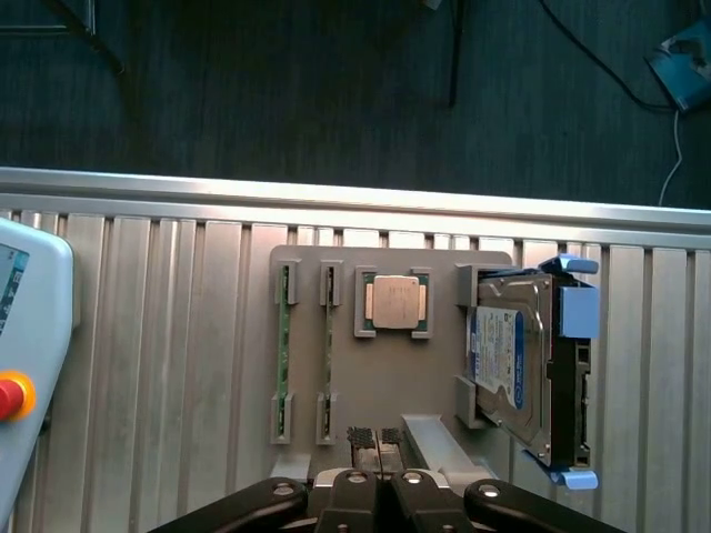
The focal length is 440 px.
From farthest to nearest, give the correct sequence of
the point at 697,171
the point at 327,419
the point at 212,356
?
1. the point at 697,171
2. the point at 212,356
3. the point at 327,419

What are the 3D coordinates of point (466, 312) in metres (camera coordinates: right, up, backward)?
(0.096, -0.035, -0.376)

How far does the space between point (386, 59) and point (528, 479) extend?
1206mm

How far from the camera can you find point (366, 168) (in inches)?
49.20

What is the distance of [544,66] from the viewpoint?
4.288 ft

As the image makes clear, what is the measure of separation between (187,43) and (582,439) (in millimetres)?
1403

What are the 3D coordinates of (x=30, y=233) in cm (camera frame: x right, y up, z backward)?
(-25.0, 2.9, -33.3)

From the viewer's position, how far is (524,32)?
4.301ft

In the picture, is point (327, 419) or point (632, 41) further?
point (632, 41)

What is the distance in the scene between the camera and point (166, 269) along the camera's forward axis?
377 mm

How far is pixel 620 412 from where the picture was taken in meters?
0.386

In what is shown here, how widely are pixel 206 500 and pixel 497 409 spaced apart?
0.255m

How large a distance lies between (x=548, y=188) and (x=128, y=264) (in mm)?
1206

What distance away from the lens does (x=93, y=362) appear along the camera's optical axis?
370 mm

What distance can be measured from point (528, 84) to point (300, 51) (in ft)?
2.239

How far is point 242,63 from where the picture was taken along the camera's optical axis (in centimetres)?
125.4

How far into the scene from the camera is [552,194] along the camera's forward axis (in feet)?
4.192

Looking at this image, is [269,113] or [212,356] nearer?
[212,356]

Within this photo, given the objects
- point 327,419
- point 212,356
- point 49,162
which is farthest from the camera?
point 49,162

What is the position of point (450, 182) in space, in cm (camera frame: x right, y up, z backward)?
(27.6, 25.7, -126.1)

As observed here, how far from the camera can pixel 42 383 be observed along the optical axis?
0.329m

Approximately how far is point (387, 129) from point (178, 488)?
1.101 meters

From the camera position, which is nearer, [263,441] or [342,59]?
[263,441]
